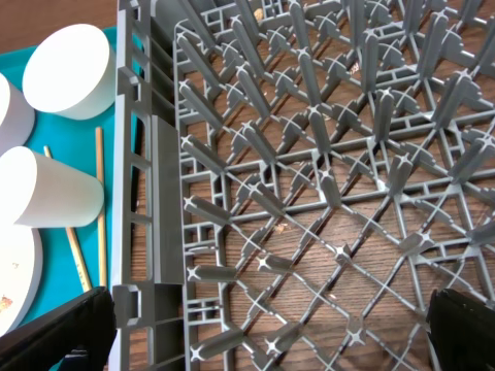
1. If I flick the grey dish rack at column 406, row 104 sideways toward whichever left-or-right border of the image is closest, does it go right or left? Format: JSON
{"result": "right"}
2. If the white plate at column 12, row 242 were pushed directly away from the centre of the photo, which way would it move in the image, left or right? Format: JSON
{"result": "left"}
